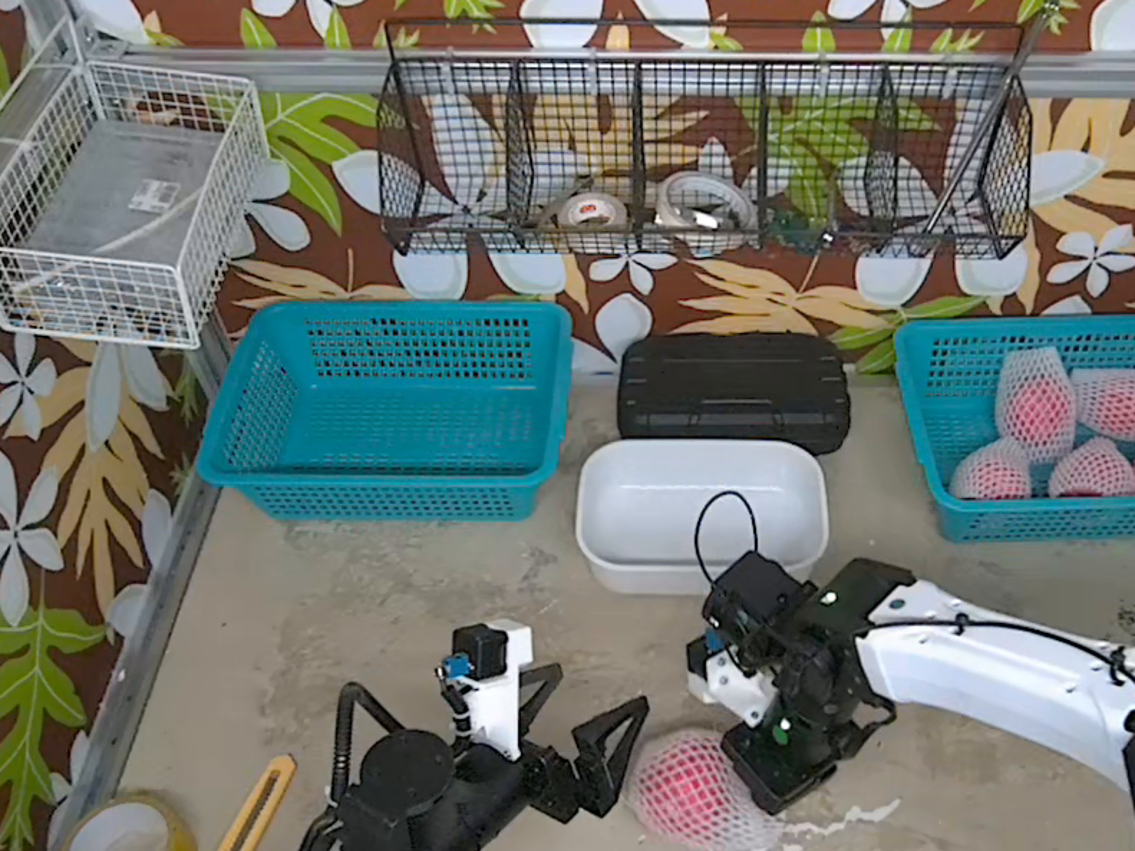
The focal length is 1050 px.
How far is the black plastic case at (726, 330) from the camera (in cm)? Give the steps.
Physical size ≈ 23.3 cm
Opposite edges: (626, 330), (827, 330)
Size in pixels = 827 - 626 = 201 px
Depth = focal length * physical size / size in pixels = 1050 * 23.3 / 201 = 121.7 cm
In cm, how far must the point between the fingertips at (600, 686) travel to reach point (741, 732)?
11.4
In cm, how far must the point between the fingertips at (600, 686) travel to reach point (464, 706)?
13.6
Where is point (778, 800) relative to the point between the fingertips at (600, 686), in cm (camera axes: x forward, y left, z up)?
-4.8, -13.3, -7.3
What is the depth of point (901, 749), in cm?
95.1
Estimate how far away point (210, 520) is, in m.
1.109
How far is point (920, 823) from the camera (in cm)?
90.7
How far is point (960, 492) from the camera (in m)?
1.037
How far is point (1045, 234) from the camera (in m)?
1.117
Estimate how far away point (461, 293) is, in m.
1.177
